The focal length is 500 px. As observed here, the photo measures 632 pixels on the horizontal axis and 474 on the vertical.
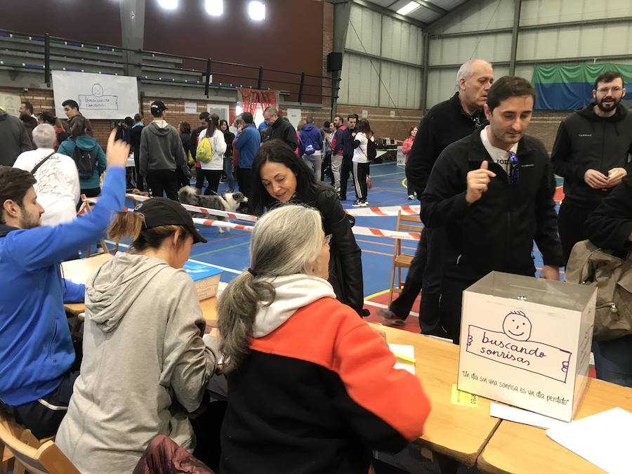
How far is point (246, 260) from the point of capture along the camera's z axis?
6.06 m

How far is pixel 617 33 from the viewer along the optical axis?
1734 centimetres

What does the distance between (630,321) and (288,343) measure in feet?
4.62

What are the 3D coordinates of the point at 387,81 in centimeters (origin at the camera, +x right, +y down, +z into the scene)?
(305, -660, 2111)

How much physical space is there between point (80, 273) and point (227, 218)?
434 cm

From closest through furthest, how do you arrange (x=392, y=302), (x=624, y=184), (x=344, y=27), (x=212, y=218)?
(x=624, y=184), (x=392, y=302), (x=212, y=218), (x=344, y=27)

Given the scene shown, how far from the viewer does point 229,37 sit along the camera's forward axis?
50.1 feet

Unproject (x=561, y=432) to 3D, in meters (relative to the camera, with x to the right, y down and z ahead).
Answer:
(0.70, 0.56, 1.43)

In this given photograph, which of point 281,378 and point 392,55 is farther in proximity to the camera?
point 392,55

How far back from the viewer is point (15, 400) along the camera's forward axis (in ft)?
6.33

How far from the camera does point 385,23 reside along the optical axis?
2027 cm

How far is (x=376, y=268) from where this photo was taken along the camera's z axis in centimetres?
587

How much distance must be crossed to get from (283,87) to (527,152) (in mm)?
15817

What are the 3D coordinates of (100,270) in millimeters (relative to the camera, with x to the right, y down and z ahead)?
(-749, 117, 1729)

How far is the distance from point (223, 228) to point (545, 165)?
241 inches

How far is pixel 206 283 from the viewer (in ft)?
8.91

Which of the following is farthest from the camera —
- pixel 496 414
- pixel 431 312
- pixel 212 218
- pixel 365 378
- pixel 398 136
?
pixel 398 136

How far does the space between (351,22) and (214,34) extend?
6151mm

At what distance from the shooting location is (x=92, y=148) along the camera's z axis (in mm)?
5777

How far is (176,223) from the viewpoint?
6.11 ft

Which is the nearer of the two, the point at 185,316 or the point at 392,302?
the point at 185,316

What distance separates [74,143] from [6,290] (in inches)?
171

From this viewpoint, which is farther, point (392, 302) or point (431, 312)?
point (392, 302)
